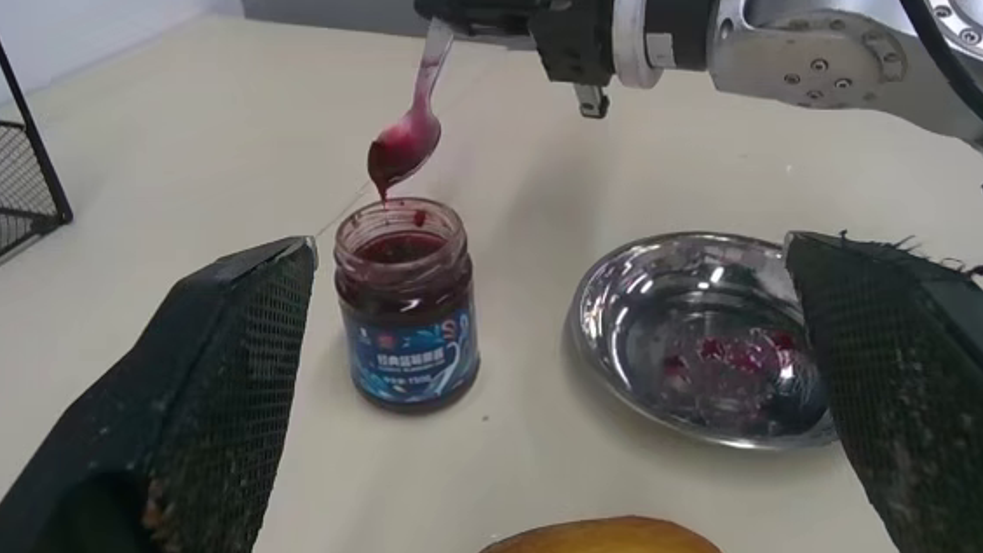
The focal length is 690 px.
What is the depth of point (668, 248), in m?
0.34
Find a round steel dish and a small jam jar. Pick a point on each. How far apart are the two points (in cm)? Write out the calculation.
Round steel dish: at (684, 320), depth ≈ 32.2 cm
Small jam jar: at (405, 267), depth ≈ 25.6 cm
Gap in the image plane ≈ 12.6 cm
Depth gap = 32.2 - 25.6 = 6.6 cm
Straight-line distance = √(gap in the image plane² + depth gap²) = √(12.6² + 6.6²) = 14.2 cm
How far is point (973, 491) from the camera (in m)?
0.06
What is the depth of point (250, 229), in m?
0.41
